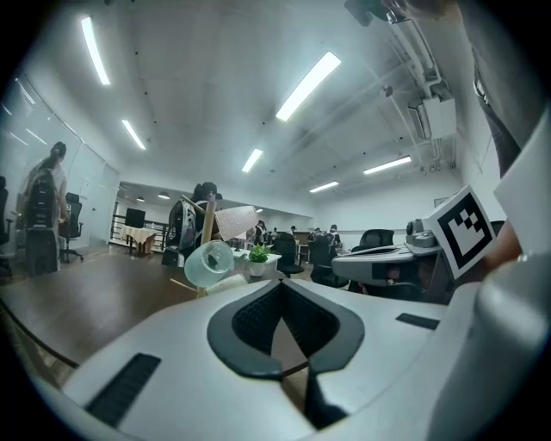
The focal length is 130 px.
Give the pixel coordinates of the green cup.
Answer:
[207, 263]

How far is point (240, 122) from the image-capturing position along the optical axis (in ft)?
9.077

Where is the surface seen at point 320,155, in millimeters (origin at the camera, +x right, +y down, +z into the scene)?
(1293, -1838, 3557)

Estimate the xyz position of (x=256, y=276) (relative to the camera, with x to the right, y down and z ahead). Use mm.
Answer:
(-134, 397, 814)

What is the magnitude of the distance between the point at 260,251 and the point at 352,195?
5028 millimetres

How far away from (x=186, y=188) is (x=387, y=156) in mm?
6371

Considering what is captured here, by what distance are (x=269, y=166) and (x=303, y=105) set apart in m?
2.561

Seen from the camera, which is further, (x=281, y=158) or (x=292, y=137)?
(x=281, y=158)

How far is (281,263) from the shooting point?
2.643 m

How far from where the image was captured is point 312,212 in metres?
6.306

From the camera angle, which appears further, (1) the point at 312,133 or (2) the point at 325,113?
(1) the point at 312,133

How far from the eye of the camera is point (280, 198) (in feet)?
18.303

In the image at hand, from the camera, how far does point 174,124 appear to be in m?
2.574

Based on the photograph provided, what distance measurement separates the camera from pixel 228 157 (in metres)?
4.139

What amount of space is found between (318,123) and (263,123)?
1330 millimetres

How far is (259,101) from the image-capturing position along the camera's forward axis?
216.1cm

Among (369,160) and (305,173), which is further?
(305,173)

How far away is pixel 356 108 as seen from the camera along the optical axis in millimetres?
1846
